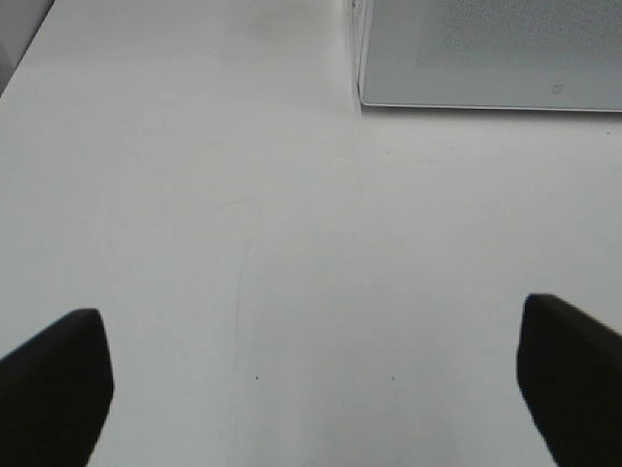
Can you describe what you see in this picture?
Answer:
I see a mostly bare, slightly scuffed white surface with a grey panel in a thin frame at the top right, and my two dark gripper fingers at the lower left and right.
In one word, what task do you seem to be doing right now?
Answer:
Unclear
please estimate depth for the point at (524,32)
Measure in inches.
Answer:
18.4 in.
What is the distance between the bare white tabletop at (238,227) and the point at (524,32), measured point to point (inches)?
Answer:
11.3 in.
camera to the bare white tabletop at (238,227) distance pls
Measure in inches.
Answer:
18.1 in.
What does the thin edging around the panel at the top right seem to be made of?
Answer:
It looks like metal, though I can't be certain.
